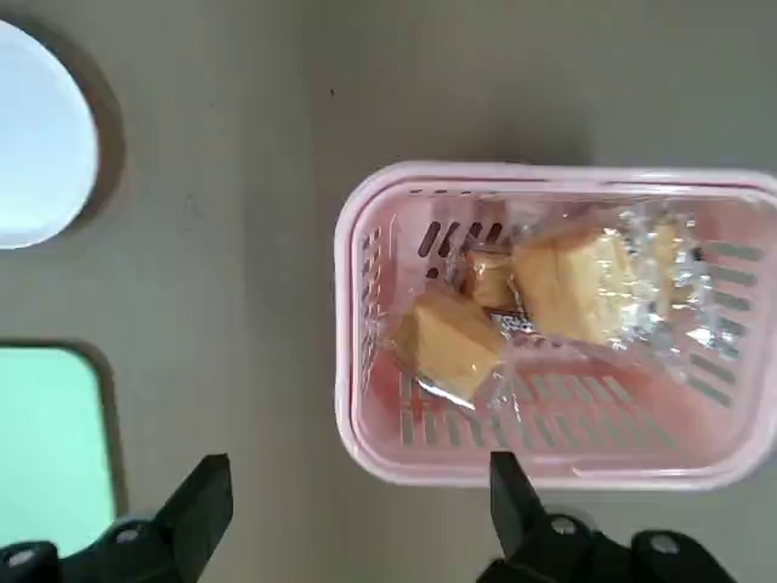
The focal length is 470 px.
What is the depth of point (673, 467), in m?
0.310
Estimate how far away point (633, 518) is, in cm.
47.7
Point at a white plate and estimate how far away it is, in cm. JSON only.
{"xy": [50, 151], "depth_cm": 40.0}
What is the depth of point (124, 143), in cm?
40.3
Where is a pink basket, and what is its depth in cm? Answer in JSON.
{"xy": [600, 425], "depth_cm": 35.5}
